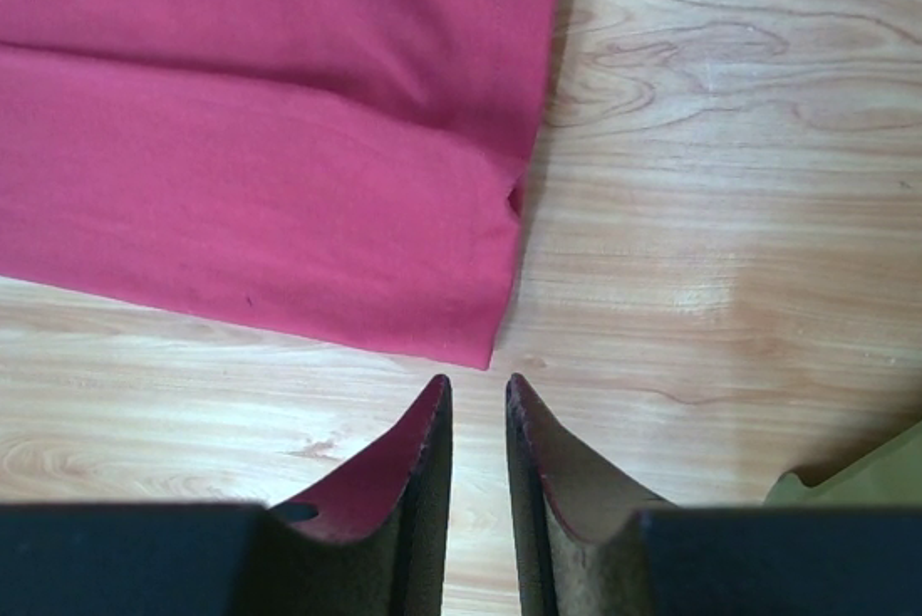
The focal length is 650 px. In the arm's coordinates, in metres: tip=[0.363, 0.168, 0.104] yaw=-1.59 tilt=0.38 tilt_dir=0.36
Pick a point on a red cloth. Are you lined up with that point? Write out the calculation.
Red cloth: pixel (258, 114)
Going straight down, the gripper lands at: (517, 243)
Gap right in the image ≈ -0.086 m
Gap up in the image ≈ 0.041 m
Image right, in the arm's axes = (cos(yaw), sin(yaw)) = (cos(-1.59), sin(-1.59)) = (-0.019, -1.000)
Image up, in the arm's axes = (-sin(yaw), cos(yaw)) = (1.000, -0.019)
Move = gap right · image right + gap up · image up = -0.086 · (-0.019, -1.000) + 0.041 · (1.000, -0.019) = (0.043, 0.085) m
Goal = tip + move = (0.363, 0.168) + (0.043, 0.085) = (0.406, 0.253) m
Length of the move = √(0.043² + 0.085²) = 0.095 m
Lined up (within 0.02 m)? 0.095 ≥ 0.02, so no
